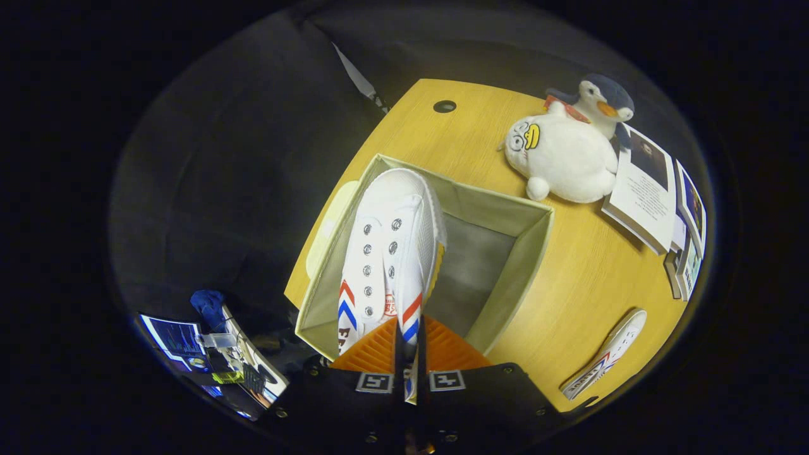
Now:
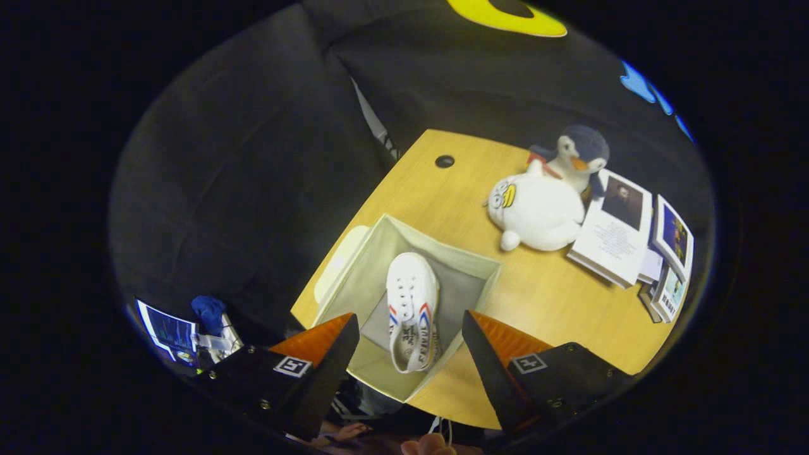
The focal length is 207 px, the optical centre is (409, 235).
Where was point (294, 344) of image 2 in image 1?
on the gripper
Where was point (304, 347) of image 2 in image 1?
on the gripper
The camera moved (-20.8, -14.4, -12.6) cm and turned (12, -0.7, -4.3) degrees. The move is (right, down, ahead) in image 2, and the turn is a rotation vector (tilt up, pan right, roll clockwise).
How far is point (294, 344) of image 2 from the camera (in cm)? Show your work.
Match in image 1: it moves with the camera, so can't triangulate
Depth ≈ 9.1 cm
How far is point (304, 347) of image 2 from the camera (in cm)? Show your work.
Match in image 1: it moves with the camera, so can't triangulate
Depth ≈ 9.1 cm
